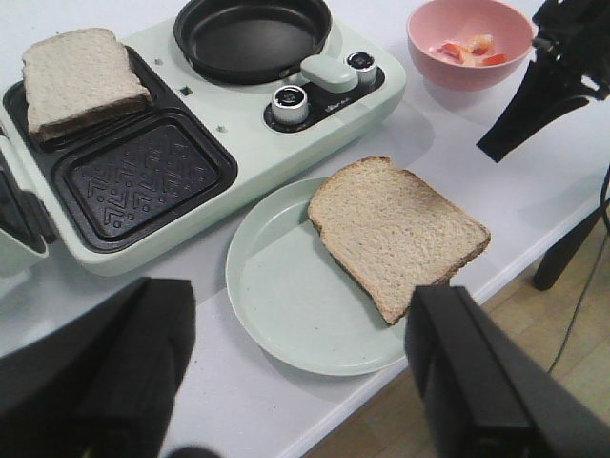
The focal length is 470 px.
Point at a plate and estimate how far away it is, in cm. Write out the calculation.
Position in the image: (297, 302)
Edges: (256, 205), (352, 374)
Span in pixels = √((352 − 256)² + (374 − 205)²) = 194 px
Real span ≈ 16.7 cm
Distance = focal length × real span / span in pixels = 470 × 16.7 / 194 = 40.5 cm
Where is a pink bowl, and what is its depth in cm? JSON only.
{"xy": [439, 21], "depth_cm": 55.3}
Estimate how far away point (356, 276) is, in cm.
38.2
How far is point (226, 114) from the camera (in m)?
0.440
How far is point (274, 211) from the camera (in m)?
0.433
